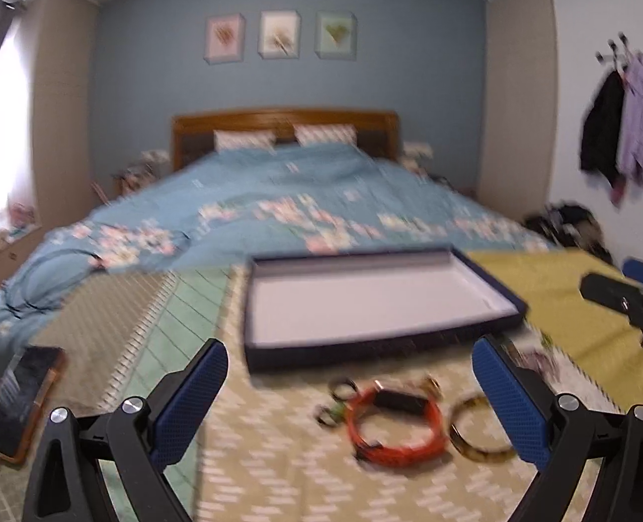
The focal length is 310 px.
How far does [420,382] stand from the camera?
0.236 m

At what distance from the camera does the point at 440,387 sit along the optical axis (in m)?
0.229

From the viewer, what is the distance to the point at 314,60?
2.042 meters

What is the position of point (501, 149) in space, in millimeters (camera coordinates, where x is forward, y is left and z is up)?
(2117, -1486, 938)

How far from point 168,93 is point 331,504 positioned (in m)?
2.747

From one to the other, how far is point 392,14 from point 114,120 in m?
2.560

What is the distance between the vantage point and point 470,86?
2175 mm

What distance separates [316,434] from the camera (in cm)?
19.3

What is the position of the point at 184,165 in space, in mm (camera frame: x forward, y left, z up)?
(2176, 1100, 746)

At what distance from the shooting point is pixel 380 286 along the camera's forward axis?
1.283ft

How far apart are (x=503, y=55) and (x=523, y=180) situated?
114.2 cm

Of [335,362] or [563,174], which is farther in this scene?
[563,174]

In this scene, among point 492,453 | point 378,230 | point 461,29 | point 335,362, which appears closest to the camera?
point 492,453

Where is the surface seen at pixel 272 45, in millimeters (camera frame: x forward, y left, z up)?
(1962, 432, 1685)

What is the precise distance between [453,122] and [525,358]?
2632 millimetres

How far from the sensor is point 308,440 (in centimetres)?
18.8

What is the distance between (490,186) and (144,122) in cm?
306.6

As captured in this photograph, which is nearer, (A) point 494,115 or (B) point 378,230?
(B) point 378,230

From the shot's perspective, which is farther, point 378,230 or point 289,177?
point 289,177

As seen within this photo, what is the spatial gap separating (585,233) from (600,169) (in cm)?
38.3

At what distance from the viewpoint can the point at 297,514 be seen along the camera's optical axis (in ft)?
0.441

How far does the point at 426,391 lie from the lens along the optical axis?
22.5 cm

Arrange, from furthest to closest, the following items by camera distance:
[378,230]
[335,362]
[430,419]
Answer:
[378,230], [335,362], [430,419]
